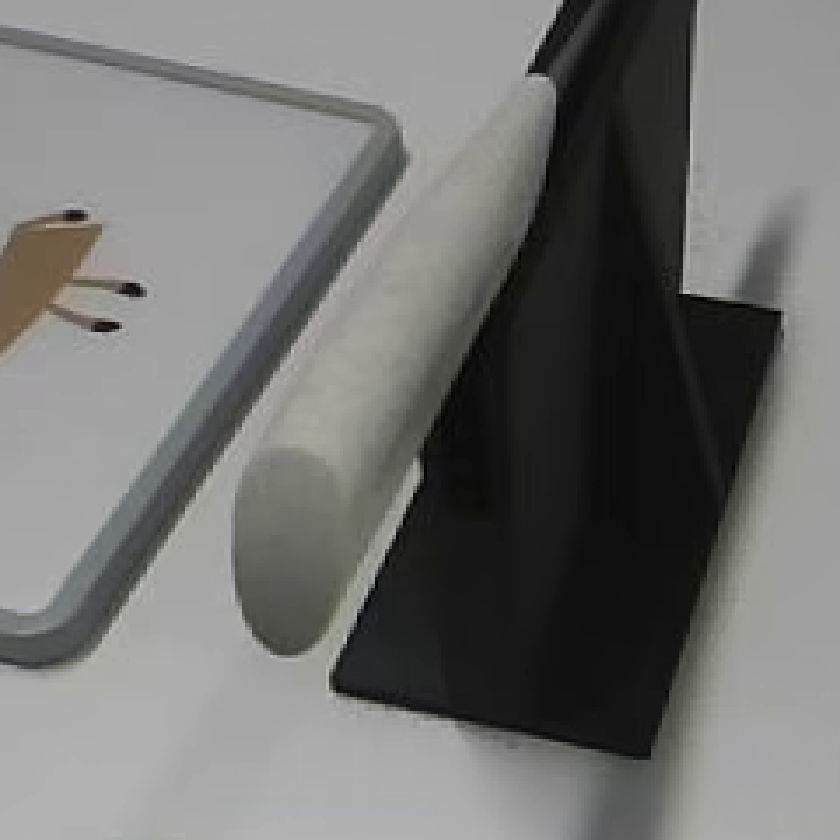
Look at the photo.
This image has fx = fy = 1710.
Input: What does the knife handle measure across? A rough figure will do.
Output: 23mm
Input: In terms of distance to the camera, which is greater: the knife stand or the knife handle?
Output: the knife stand
